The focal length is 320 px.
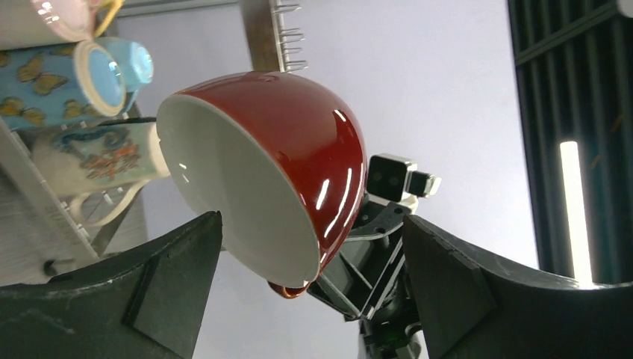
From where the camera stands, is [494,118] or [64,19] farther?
[494,118]

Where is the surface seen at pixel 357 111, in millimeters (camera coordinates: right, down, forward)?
(101, -169, 781)

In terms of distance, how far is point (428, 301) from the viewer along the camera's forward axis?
11.3 cm

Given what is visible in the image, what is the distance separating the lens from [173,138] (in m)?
0.177

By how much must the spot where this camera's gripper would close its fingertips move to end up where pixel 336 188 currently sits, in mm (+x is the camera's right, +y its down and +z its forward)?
(12, -14, 8)

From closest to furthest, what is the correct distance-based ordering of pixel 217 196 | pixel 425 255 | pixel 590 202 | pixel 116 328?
1. pixel 116 328
2. pixel 425 255
3. pixel 217 196
4. pixel 590 202

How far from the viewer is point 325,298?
0.251 metres

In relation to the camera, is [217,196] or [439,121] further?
[439,121]

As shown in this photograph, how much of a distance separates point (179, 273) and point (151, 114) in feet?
2.525

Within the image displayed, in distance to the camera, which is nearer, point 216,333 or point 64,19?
point 64,19

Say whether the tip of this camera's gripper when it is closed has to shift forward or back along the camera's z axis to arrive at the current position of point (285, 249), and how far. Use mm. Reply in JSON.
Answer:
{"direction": "forward", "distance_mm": 19}

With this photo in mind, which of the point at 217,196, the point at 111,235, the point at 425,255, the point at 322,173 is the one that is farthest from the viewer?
the point at 111,235

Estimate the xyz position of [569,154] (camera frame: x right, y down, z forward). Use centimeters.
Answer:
(159.1, -17.1, 200.6)

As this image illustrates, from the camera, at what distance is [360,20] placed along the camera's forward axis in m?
0.773

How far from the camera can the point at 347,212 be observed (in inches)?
6.44

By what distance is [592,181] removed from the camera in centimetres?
186.6

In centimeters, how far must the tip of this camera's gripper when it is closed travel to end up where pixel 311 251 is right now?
1.7

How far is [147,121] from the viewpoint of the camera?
416 mm

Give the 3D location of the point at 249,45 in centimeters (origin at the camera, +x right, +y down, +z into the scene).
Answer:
(-6.5, -13.1, 31.2)

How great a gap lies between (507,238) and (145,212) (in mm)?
883

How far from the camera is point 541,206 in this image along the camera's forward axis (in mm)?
2267

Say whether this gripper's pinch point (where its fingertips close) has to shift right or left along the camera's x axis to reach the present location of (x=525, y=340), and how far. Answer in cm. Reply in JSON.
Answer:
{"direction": "right", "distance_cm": 4.4}

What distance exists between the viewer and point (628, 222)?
5.537ft

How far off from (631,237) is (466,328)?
2.291m

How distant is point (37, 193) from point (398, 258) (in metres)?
0.412

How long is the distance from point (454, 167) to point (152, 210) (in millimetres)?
729
